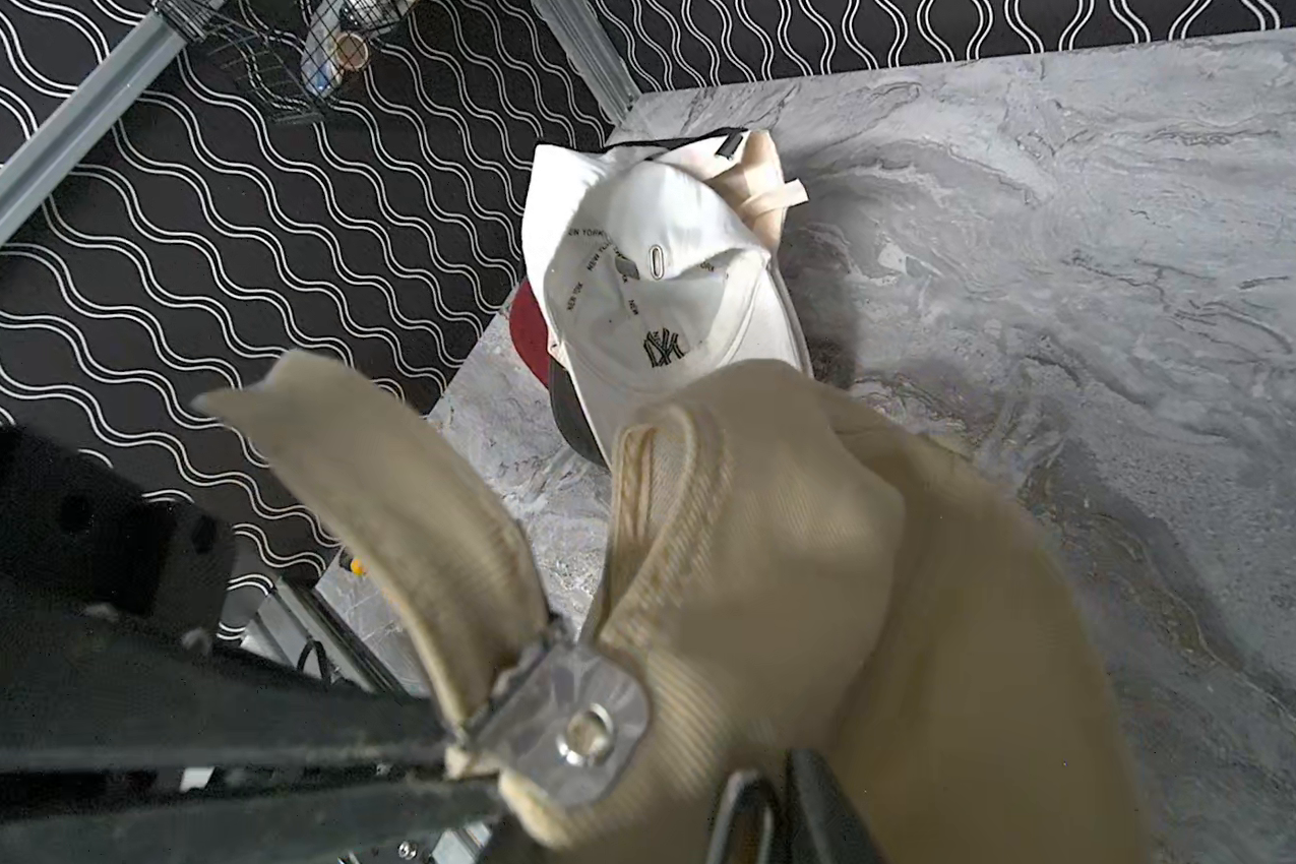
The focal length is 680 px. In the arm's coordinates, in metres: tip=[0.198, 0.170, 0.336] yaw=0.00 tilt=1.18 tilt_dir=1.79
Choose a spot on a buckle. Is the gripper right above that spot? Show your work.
Buckle: pixel (571, 728)
Where the gripper would land: (686, 792)
Error right in the image ~ -0.011 m
Error up in the image ~ 0.006 m
Image right, in the arm's axes = (cos(yaw), sin(yaw)) = (cos(0.00), sin(0.00)) = (1.000, 0.000)
Image up, in the arm's axes = (-sin(yaw), cos(yaw)) = (0.000, 1.000)
Move = error right * image right + error up * image up = -0.011 * (1.000, 0.000) + 0.006 * (0.000, 1.000) = (-0.011, 0.006) m
New position = tip + move = (0.198, 0.170) + (-0.011, 0.006) = (0.187, 0.176) m
Length of the move = sqrt((-0.011)**2 + 0.006**2) = 0.013 m
Lined up (within 0.02 m)? 0.013 < 0.02, so yes
